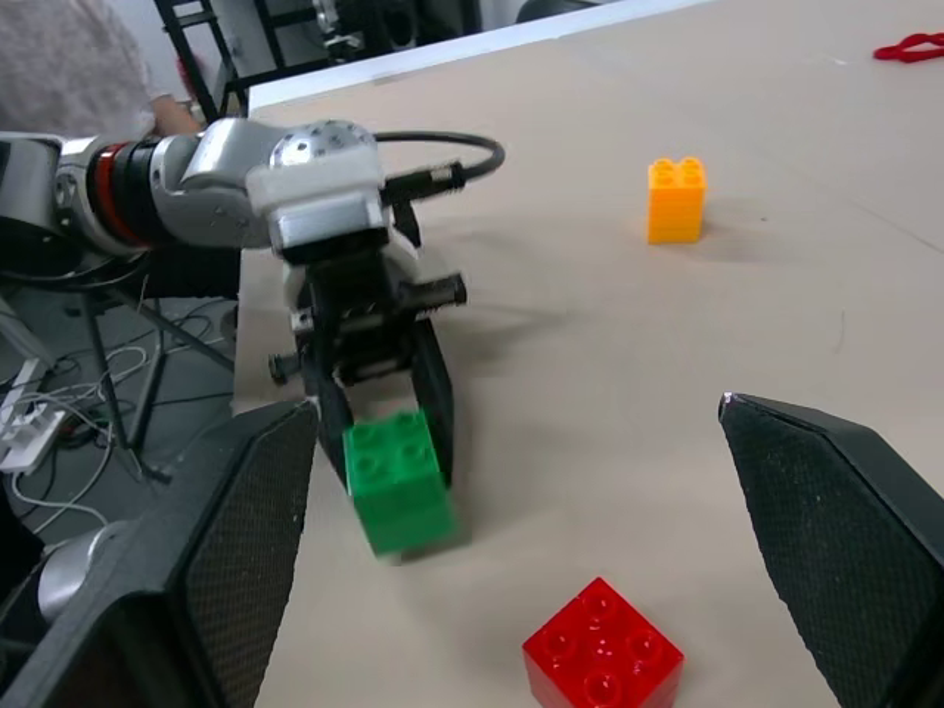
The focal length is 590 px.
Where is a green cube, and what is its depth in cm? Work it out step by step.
Position in the image: (398, 490)
Edge pixels: (377, 422), (415, 548)
Size in pixels = sqrt((415 - 377)**2 + (548 - 422)**2) = 132 px
Actual size ~ 4.8 cm
Distance = focal length * actual size / size in pixels = 590 * 4.8 / 132 = 21.5 cm
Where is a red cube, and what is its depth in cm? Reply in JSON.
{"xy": [598, 655], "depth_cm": 14.9}
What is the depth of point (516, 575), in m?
0.207
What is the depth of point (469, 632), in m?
0.195
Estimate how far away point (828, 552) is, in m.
0.072
